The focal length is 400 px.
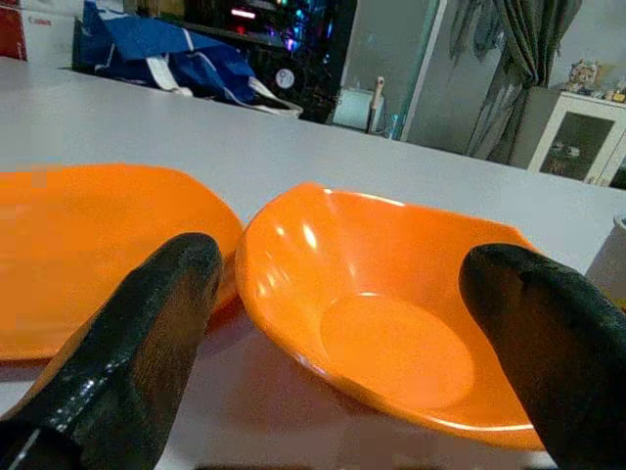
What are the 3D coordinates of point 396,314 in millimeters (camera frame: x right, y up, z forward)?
(51, -50, 236)

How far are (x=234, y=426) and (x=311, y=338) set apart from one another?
5.6 centimetres

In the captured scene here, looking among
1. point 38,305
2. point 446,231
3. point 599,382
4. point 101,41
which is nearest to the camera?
point 599,382

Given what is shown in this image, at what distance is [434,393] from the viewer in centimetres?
18.6

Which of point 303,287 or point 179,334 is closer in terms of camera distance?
point 179,334

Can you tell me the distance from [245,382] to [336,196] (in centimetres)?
13.4

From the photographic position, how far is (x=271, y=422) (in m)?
0.16

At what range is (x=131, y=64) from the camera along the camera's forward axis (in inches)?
32.15

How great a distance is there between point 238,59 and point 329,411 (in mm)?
873

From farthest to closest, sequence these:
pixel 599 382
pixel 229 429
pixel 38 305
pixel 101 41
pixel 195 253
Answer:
pixel 101 41
pixel 38 305
pixel 229 429
pixel 195 253
pixel 599 382

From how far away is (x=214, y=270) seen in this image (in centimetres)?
9.6

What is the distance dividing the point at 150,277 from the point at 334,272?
0.581 ft

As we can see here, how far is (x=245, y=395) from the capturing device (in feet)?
0.54

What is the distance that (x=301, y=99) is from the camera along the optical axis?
3.281 feet

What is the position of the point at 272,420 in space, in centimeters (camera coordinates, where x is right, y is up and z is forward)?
(-1.6, -7.5, 15.6)

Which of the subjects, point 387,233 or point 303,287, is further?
point 387,233

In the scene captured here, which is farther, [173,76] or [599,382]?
[173,76]

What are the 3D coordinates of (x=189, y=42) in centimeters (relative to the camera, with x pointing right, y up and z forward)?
(-25.7, 39.4, 82.9)

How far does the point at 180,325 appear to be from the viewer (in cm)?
7.3

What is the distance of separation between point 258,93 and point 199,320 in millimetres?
869

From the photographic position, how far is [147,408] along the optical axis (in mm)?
62

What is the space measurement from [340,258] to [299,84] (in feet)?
2.73

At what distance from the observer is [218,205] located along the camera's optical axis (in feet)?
0.99
